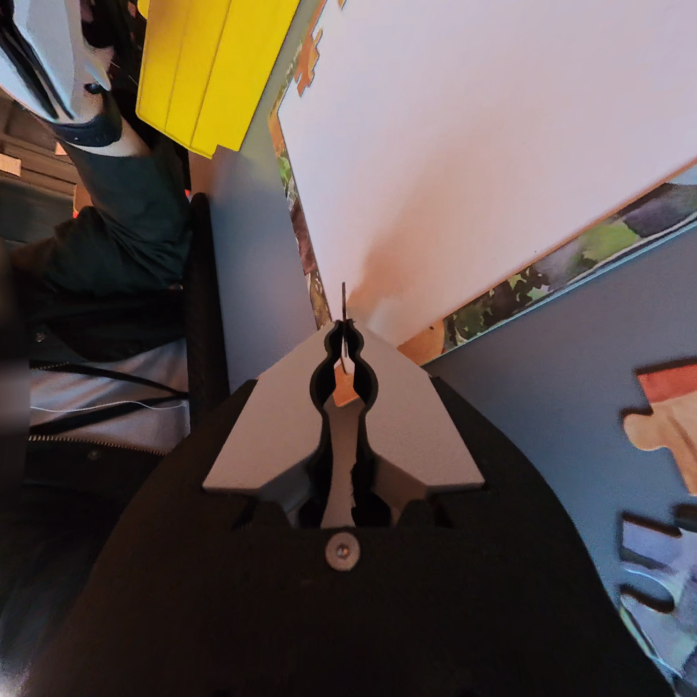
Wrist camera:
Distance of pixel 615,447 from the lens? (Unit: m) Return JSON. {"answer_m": 0.088}
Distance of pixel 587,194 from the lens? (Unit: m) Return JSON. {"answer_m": 0.096}
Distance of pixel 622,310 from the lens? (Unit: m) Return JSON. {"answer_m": 0.088}
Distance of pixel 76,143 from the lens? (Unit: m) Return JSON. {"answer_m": 0.270}
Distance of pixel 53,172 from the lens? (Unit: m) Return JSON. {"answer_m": 4.174}
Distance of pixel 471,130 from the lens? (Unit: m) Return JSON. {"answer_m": 0.128}
